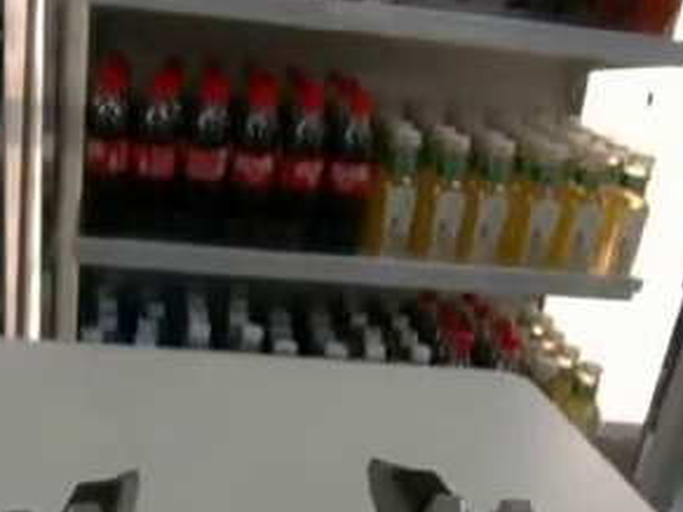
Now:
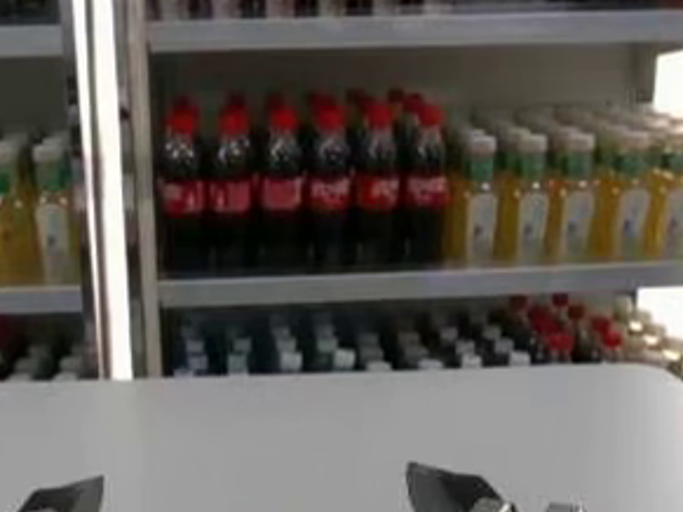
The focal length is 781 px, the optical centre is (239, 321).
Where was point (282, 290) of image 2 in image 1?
[201, 259]
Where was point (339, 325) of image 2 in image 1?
[253, 300]
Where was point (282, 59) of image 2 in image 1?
[226, 27]
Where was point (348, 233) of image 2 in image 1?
[269, 210]
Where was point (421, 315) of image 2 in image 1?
[335, 299]
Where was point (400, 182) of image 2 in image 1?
[324, 165]
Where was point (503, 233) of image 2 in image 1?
[419, 228]
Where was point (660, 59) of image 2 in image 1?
[591, 77]
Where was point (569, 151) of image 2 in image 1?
[490, 155]
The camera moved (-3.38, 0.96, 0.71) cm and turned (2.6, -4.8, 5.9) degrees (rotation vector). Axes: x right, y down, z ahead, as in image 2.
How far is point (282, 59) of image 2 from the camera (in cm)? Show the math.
Same point in image 1: (226, 27)
Lens distortion: small
With the camera's turn undone = (226, 27) rotated by (-2.6, 4.8, -5.9) degrees = (263, 66)
Shift in x = 263 − 282 = -19 px
Pixels from centre = 263 − 239 = 24 px
Depth = (focal length × move right − pixels from centre × move ahead) / shift = (781 × (-3.38) − 24 × 0.71) / (-19) = (-2639.78 − 17.04) / (-19) = -2656.82 / (-19) = 139.8 cm
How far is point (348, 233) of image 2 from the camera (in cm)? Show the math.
Same point in image 1: (269, 210)
Lens distortion: small
With the camera's turn undone = (269, 210) rotated by (-2.6, 4.8, -5.9) degrees = (325, 239)
Shift in x = 325 − 348 = -23 px
Pixels from centre = 325 − 239 = 86 px
Depth = (focal length × move right − pixels from centre × move ahead) / shift = (781 × (-3.38) − 86 × 0.71) / (-23) = (-2639.78 − 61.06) / (-23) = -2700.84 / (-23) = 117.4 cm
